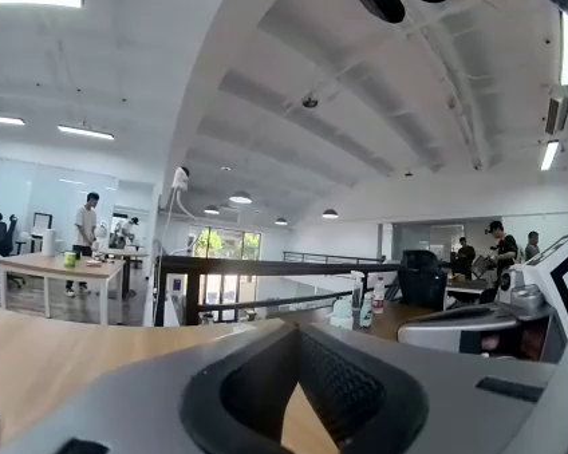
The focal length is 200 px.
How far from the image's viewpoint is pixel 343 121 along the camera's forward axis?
370.6cm

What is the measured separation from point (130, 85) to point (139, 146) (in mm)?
1845

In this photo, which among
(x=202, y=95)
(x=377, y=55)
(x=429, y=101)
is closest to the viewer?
(x=202, y=95)

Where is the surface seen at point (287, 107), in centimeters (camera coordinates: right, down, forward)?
(3.9, -227.5, 352.2)

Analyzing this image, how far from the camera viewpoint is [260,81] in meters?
2.907

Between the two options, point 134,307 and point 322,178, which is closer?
point 134,307

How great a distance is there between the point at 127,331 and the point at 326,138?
4496mm

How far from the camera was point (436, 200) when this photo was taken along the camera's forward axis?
14.766 ft

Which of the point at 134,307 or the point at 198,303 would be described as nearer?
the point at 198,303

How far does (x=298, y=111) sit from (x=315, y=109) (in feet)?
1.175

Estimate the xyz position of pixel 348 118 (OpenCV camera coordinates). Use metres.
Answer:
(1.261, -2.159, 3.584)

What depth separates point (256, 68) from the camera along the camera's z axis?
8.653 ft

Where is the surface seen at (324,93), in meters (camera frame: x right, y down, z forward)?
(0.626, -2.150, 2.836)

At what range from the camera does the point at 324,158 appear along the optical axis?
202.30 inches

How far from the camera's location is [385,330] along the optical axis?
858 millimetres

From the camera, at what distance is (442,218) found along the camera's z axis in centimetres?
432.0

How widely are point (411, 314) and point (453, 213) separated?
15.364ft

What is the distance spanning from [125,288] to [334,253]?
5.112 m

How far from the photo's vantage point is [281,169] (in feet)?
18.449

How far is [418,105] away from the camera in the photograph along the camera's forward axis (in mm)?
2703

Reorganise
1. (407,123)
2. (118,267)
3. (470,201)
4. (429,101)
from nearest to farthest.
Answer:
1. (118,267)
2. (429,101)
3. (407,123)
4. (470,201)

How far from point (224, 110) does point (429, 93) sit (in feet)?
12.045

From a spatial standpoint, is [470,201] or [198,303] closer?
[198,303]
